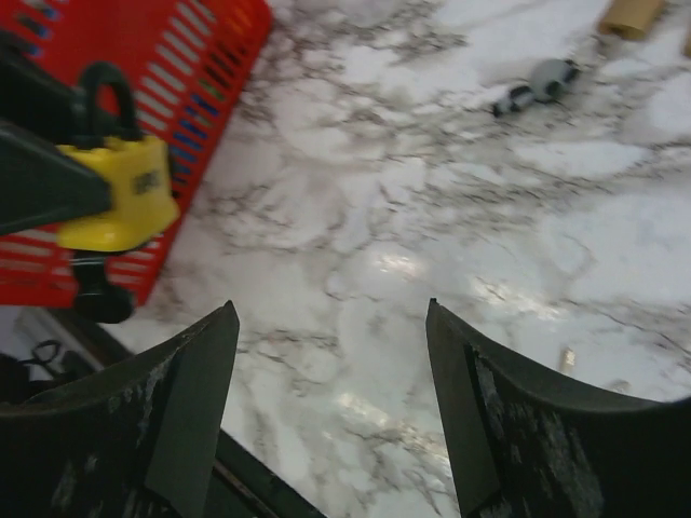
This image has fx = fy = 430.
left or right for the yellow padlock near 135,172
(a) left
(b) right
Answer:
(a)
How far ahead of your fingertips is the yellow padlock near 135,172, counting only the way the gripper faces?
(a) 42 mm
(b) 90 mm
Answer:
(a)
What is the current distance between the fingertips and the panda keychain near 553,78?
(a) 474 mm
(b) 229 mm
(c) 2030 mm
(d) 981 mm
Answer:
(b)
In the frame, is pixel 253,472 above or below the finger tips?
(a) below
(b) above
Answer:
(a)
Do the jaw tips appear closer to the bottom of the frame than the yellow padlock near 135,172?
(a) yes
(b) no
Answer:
(a)
